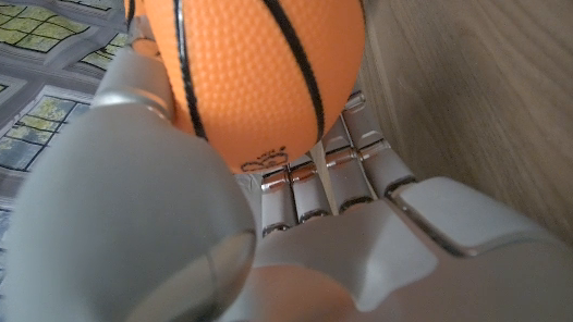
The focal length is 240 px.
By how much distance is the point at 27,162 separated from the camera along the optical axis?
0.418 m

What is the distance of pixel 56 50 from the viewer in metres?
0.562

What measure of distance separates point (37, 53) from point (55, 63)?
1.93 inches

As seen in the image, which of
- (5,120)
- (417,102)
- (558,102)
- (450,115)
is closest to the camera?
(558,102)

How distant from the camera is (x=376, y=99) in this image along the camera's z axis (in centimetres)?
30.7

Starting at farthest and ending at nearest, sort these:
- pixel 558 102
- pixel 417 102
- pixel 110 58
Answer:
pixel 110 58
pixel 417 102
pixel 558 102

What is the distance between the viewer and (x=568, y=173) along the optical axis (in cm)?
12.9

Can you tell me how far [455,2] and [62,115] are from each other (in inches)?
26.07

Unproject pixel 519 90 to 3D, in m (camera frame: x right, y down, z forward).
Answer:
(0.148, -0.041, 0.158)

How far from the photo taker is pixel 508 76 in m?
0.166

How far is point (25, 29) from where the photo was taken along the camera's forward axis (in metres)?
0.574

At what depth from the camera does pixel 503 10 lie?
0.581ft

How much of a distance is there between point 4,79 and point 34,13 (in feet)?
0.810

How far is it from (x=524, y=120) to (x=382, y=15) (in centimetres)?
24.3

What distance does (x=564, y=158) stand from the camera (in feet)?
0.431

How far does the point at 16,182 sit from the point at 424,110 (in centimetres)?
61.1

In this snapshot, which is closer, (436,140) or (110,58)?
(436,140)

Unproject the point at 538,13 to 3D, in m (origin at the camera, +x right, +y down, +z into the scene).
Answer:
(0.159, -0.086, 0.156)

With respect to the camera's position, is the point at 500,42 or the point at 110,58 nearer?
the point at 500,42

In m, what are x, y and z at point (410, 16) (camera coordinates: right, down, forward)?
(0.140, -0.151, 0.278)

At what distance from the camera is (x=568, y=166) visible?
13.0cm

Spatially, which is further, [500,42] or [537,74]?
[500,42]

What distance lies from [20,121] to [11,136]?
0.035 meters
